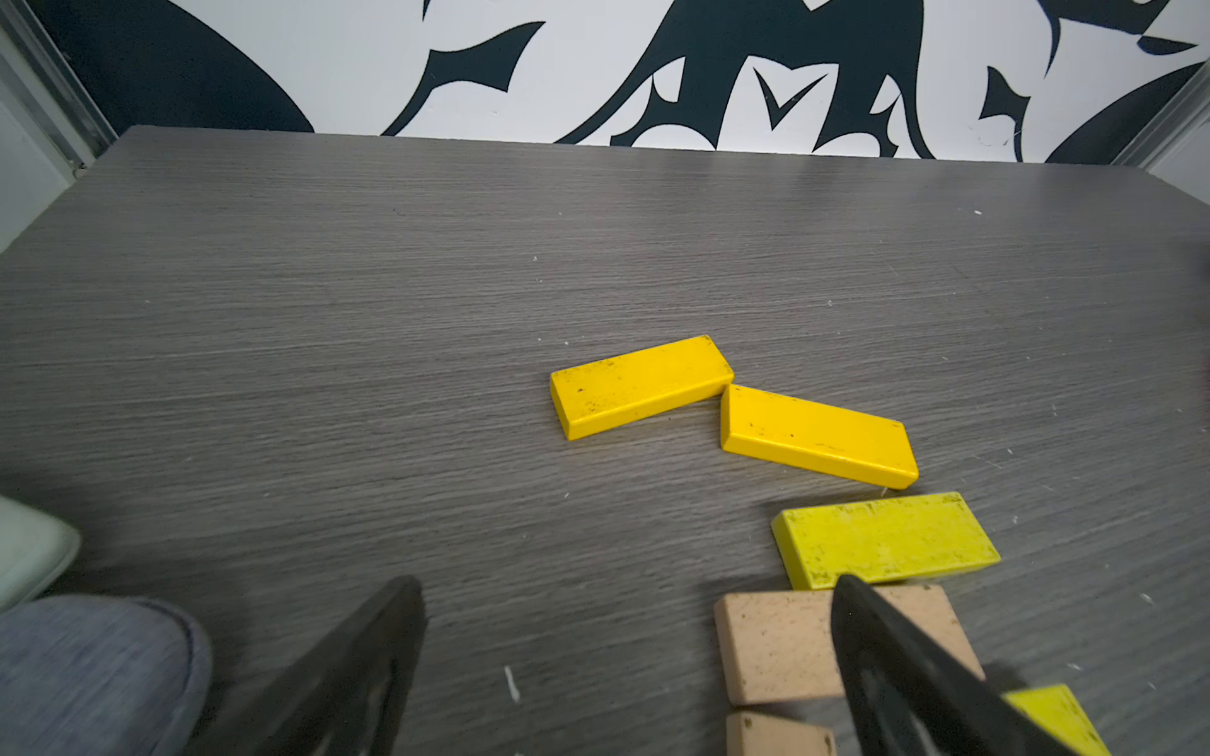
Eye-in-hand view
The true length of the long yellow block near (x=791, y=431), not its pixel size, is 3.7 in.
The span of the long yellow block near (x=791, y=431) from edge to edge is 1.3 in.
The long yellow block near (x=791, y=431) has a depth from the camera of 7.9 in.
